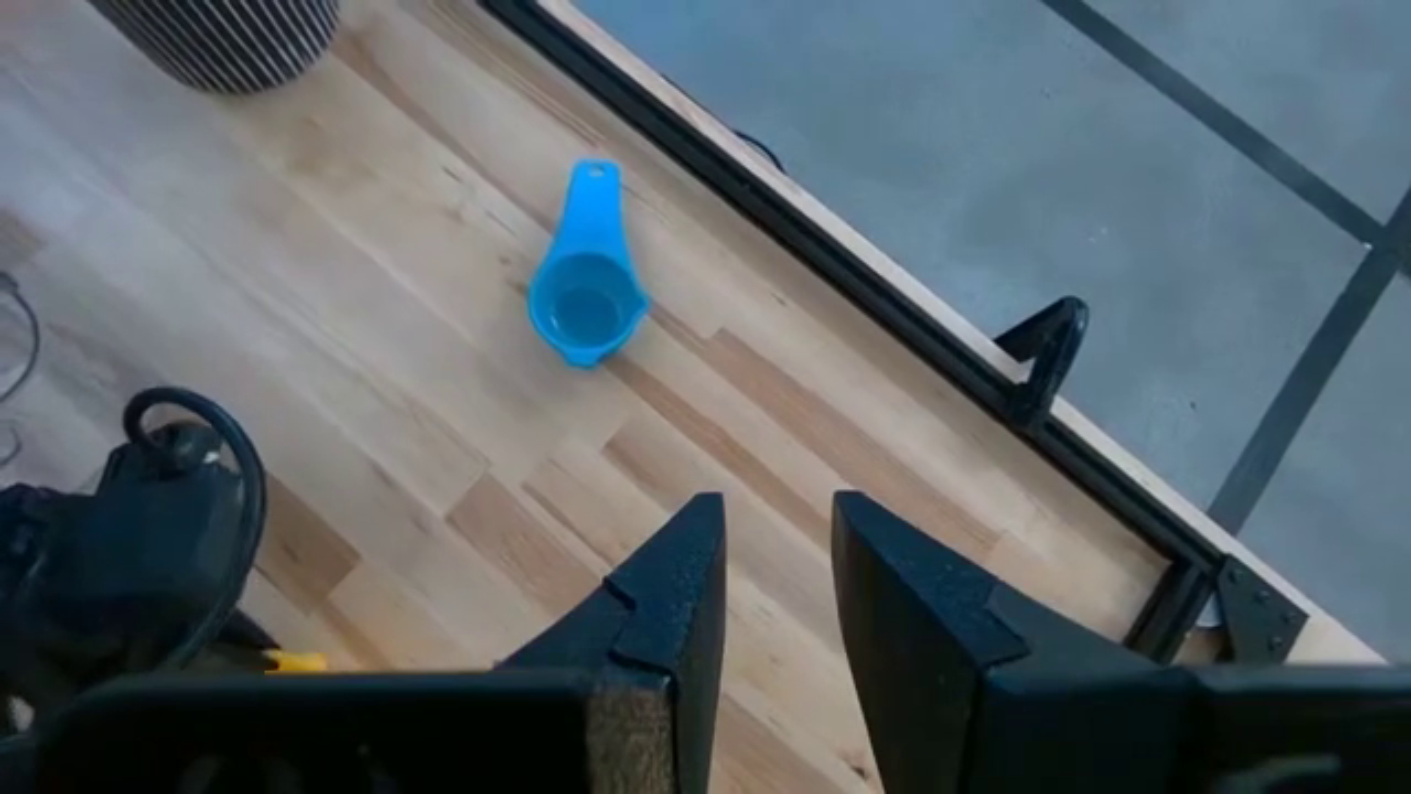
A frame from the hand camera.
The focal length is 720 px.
The light blue cup is roughly 2.3 inches across.
Relative to the camera, the light blue cup sits at a depth of 17.3 inches.
